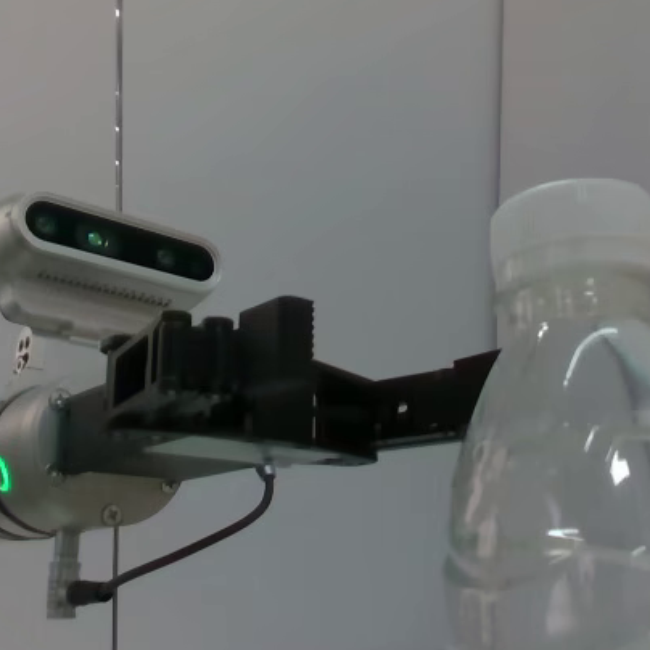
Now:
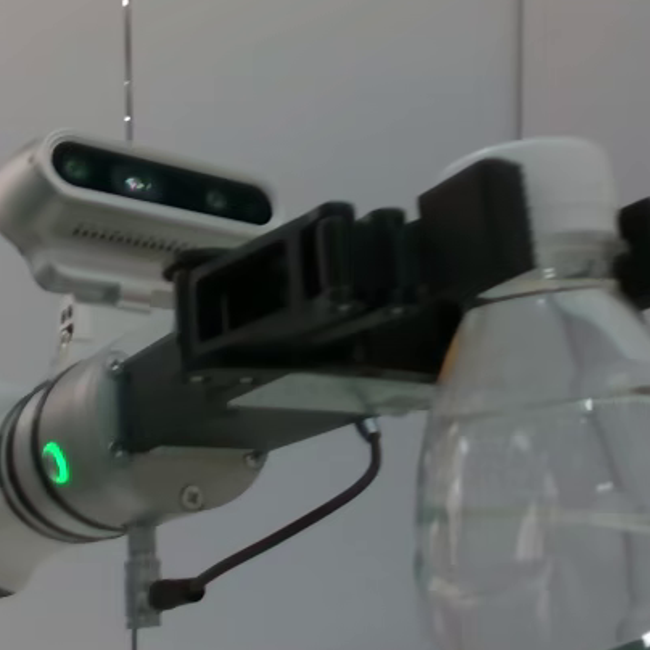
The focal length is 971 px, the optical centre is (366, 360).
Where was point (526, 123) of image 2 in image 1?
[499, 142]
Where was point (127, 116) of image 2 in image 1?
[112, 131]
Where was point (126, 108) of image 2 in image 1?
[110, 124]
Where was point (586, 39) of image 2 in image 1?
[556, 63]
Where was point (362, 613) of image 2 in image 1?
[337, 617]
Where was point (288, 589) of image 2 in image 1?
[265, 593]
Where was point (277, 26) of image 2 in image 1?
[258, 46]
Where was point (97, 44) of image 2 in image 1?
[83, 61]
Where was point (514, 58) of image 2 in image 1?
[487, 80]
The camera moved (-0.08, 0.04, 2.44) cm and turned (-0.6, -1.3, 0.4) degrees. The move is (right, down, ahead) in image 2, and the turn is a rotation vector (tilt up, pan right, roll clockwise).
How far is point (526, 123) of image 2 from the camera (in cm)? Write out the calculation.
In image 1: (499, 142)
Lens distortion: small
Corrected for the turn = (499, 142) rotated by (0.6, 1.3, -0.4) degrees = (520, 130)
Parallax in y = 130 − 123 = 7 px, too small to triangulate
Estimated depth ≈ 87.8 cm
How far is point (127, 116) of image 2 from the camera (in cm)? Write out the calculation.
In image 1: (112, 131)
Lens distortion: small
Corrected for the turn = (112, 131) rotated by (0.6, 1.3, -0.4) degrees = (133, 123)
Parallax in y = 123 − 116 = 7 px, too small to triangulate
Estimated depth ≈ 77.4 cm
